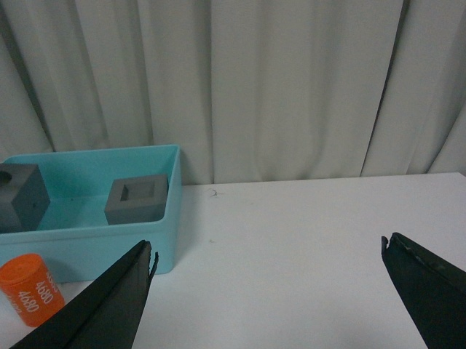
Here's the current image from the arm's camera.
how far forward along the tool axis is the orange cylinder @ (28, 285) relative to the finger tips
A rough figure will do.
14 cm ahead.

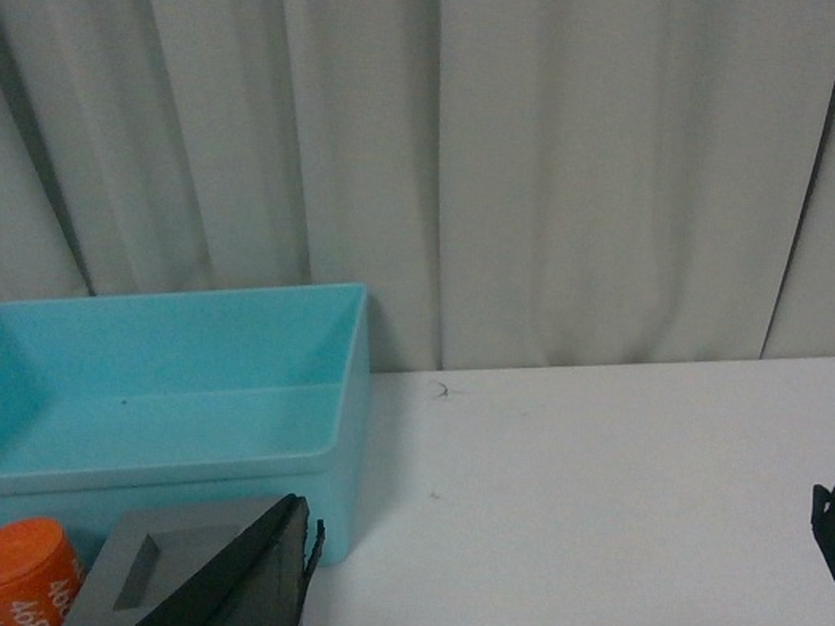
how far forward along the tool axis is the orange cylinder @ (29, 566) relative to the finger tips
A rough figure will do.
15 cm ahead.

